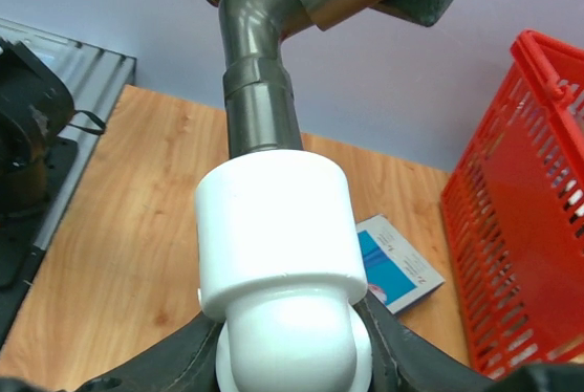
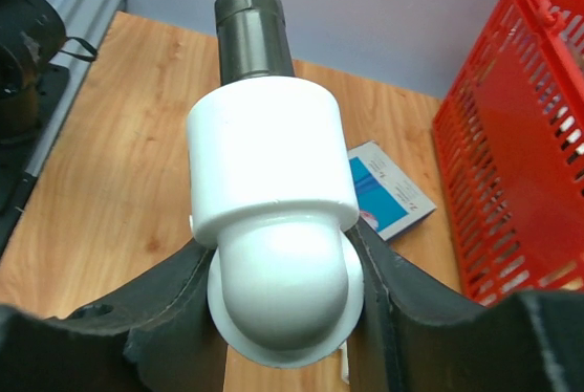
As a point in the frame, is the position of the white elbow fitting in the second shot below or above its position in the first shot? above
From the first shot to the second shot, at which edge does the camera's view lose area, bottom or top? top
